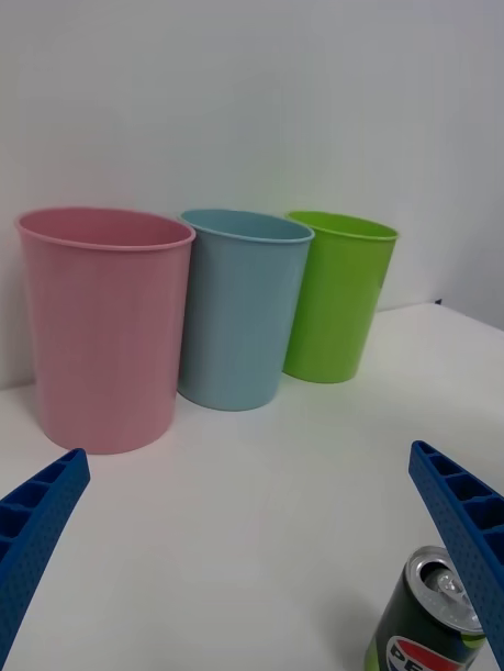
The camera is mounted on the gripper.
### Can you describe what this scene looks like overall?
Three open bins in pink, light blue and green stand in a row against a pale wall on a white surface. An opened drink can sits in the lower right corner. Two blue gripper fingers reach in from the left and right edges.

### How far is the point at column 376, row 404 beyond the point at column 9, row 193 as seen from the camera (cm)? A rough figure will do. Don't use digits.
Seventeen centimetres.

### Who's closer to the camera, the can located at column 425, row 636 or the point at column 223, row 327?
The can located at column 425, row 636.

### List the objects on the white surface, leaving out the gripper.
three bins, a drink can

### Can you tell how far the point at column 150, row 378 is from the camera (cm)? A rough figure will do. Don't use digits.
Forty-three centimetres.

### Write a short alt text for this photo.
A gripper's view of three colorful bins and a drink can on a white surface.

